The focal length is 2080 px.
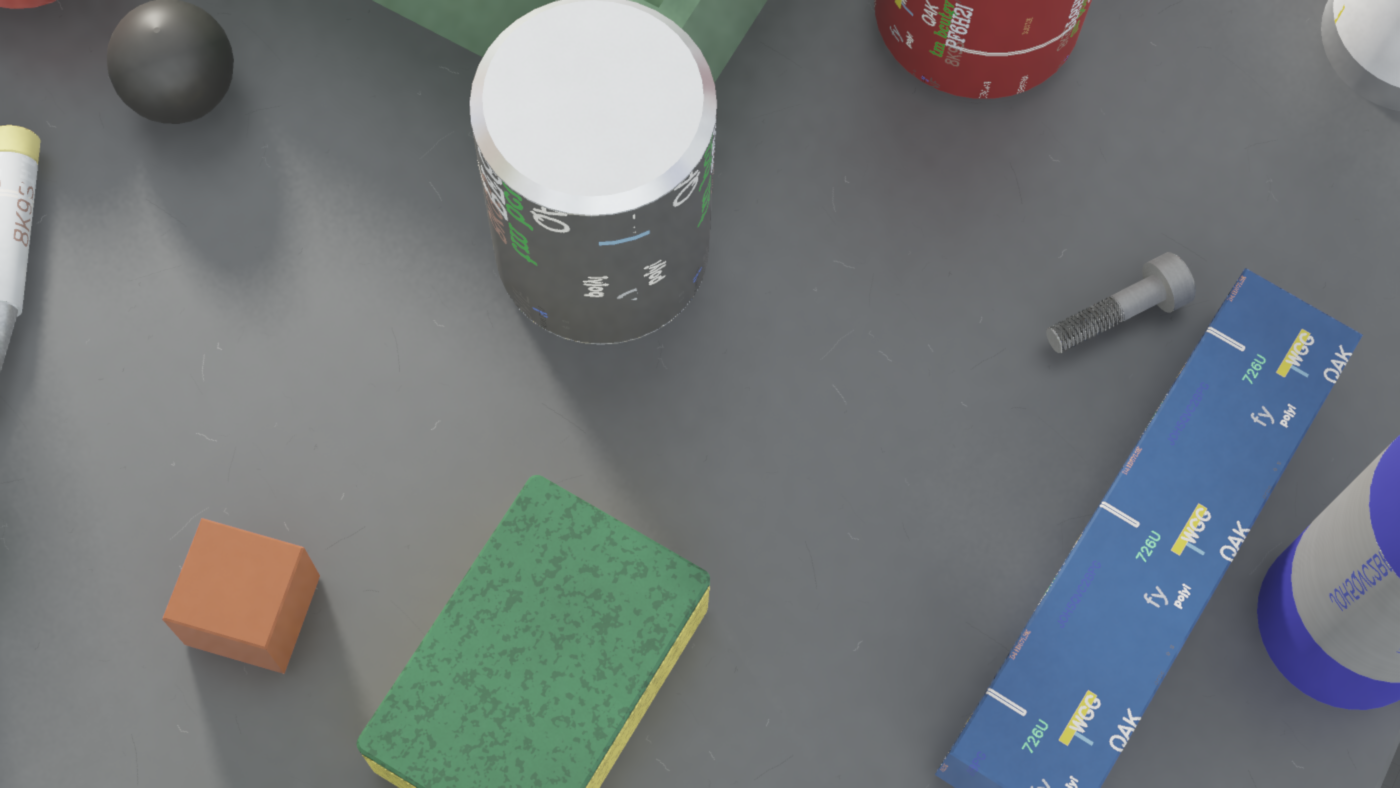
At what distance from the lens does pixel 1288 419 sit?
0.67 m

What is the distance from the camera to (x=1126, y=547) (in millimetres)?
651

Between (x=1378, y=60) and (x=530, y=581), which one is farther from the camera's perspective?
(x=1378, y=60)

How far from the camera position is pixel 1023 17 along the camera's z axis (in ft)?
2.26

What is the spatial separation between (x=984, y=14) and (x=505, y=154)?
0.18 metres

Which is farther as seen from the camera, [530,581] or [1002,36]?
[1002,36]

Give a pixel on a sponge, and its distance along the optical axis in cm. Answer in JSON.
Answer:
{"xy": [539, 654], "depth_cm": 63.5}

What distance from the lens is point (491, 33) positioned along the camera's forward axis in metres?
0.73

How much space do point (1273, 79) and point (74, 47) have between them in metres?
0.43

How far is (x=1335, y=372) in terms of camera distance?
0.67m

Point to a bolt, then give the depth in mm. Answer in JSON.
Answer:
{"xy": [1154, 289], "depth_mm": 707}

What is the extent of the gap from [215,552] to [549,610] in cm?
10.6

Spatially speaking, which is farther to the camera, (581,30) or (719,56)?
(719,56)

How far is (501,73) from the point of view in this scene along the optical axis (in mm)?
623

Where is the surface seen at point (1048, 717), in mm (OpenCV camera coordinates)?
(106, 98, 631)

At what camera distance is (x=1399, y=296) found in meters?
0.72

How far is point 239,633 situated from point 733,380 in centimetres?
18.5

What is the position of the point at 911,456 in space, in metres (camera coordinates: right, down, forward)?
(0.071, 0.021, 0.699)

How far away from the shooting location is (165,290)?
0.71m
